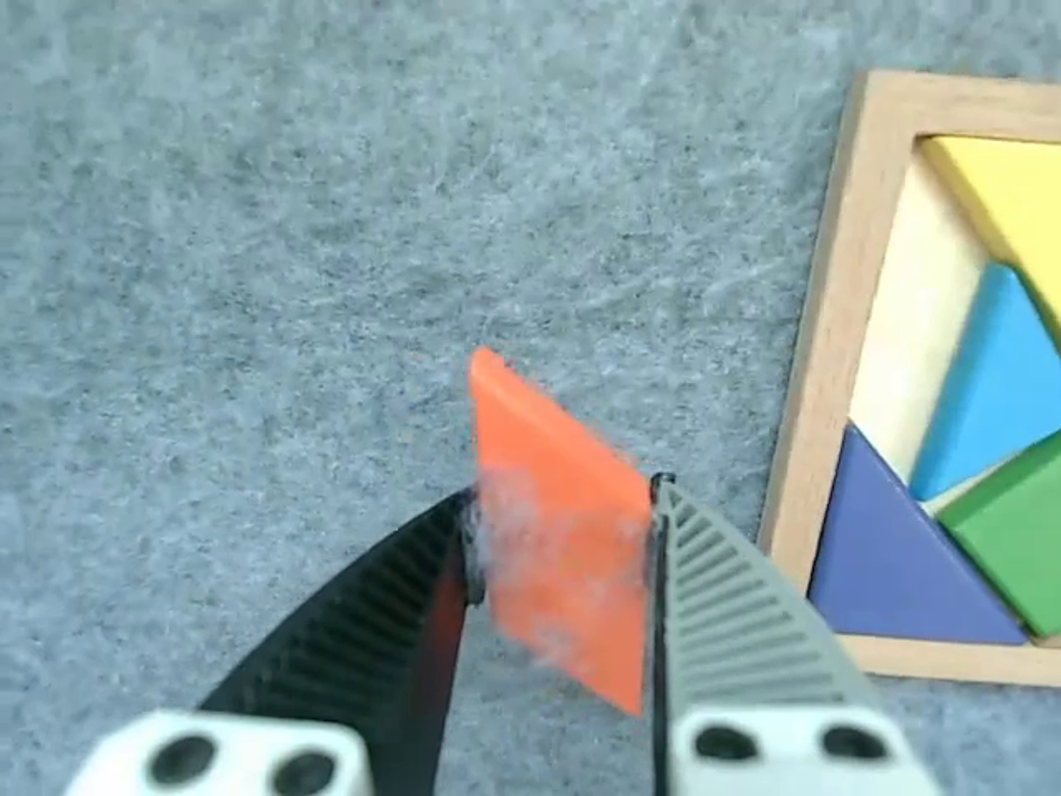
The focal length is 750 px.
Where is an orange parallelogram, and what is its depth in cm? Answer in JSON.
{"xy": [566, 506], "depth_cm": 12.3}
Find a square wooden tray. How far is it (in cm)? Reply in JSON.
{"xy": [897, 108], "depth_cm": 13.0}
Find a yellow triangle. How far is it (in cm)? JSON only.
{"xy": [1003, 181], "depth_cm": 13.2}
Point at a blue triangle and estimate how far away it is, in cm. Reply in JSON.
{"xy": [1000, 398], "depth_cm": 14.5}
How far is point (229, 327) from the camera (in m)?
0.155
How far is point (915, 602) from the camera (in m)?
0.160
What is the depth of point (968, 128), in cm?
13.0
